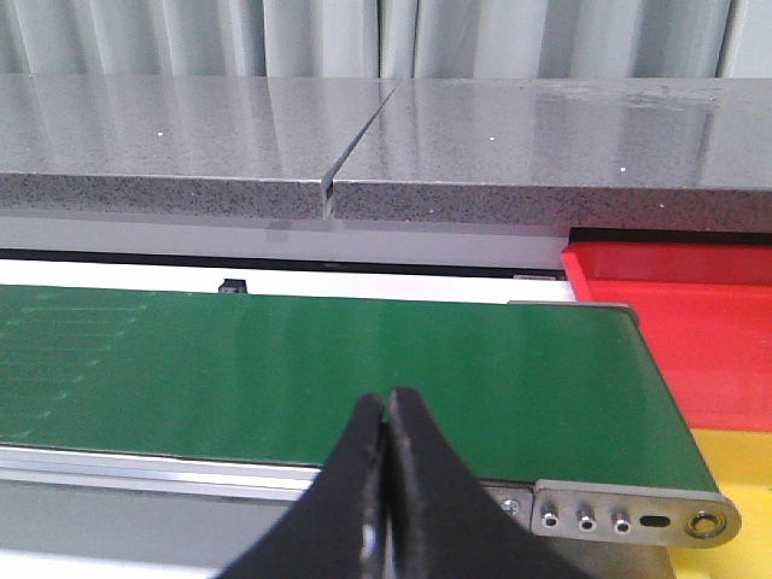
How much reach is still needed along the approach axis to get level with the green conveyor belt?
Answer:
Approximately 164mm
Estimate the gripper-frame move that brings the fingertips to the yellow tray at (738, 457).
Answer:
Right by 191mm, down by 138mm, forward by 176mm
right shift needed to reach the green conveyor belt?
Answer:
Yes
